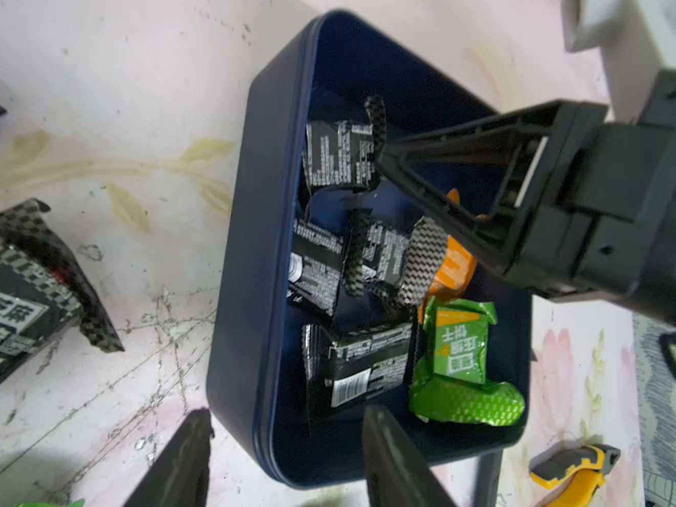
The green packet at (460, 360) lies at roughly 24.2cm from the camera.
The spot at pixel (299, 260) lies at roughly 17.2cm from the camera.
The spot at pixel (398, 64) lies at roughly 18.3cm from the camera.
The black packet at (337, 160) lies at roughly 18.1cm from the camera.
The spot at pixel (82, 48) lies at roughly 13.0cm from the camera.
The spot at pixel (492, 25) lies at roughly 35.1cm from the camera.
